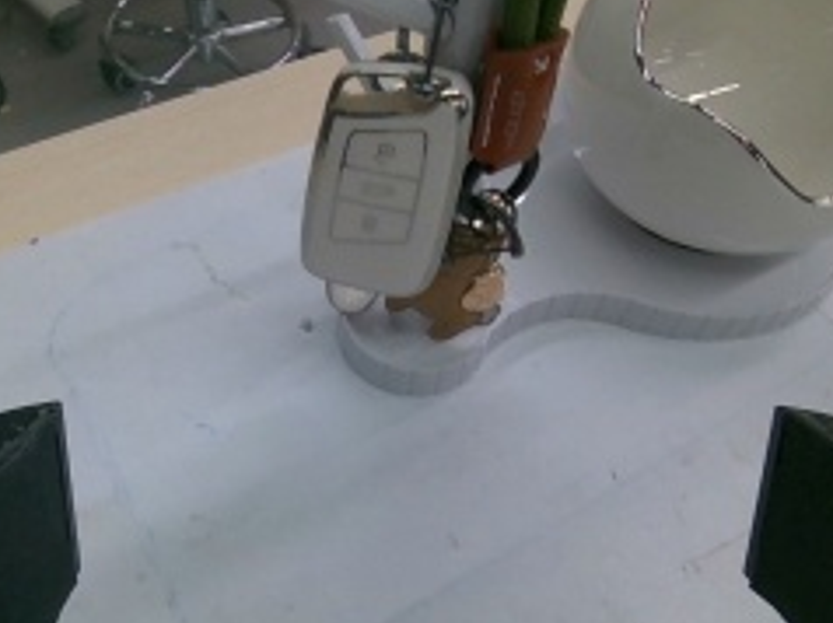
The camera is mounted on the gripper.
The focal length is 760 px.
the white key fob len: 2.6 in
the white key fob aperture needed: 1.5 in
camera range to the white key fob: 7.4 in
